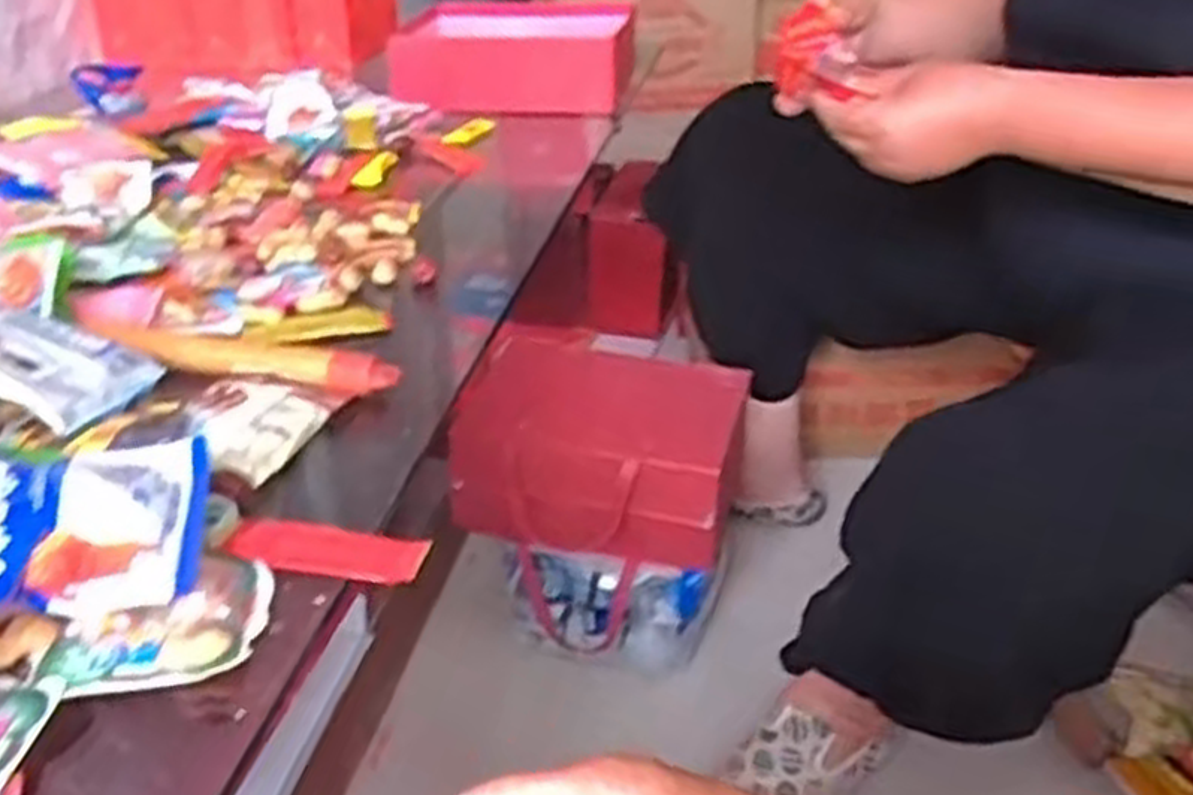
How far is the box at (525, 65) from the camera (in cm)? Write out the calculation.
Edge pixels: (387, 59), (634, 59)
Actual size ≈ 29.0 cm
Apparent size = 634 − 387 = 247 px
Focal length ≈ 1150 px
Distance from the camera = focal length × actual size / apparent size = 1150 × 29.0 / 247 = 135.0 cm
